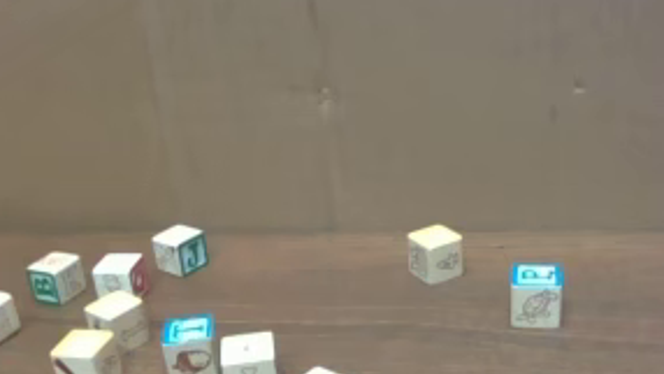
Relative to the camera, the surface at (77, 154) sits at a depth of 69.8 cm.
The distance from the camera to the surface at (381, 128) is 61.7 cm.
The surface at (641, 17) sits 54.9 cm from the camera.
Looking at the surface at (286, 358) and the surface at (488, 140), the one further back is the surface at (488, 140).
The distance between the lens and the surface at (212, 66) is 63.2 cm.
